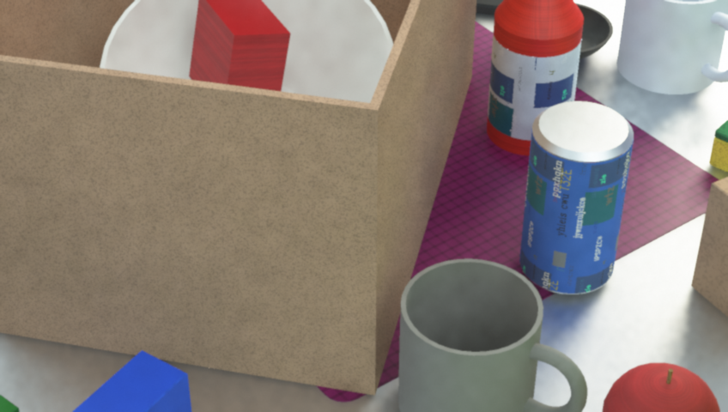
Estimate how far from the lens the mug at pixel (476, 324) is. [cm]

88.2 cm

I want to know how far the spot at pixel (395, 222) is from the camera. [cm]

85.5 cm

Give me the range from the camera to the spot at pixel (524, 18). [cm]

101.2 cm

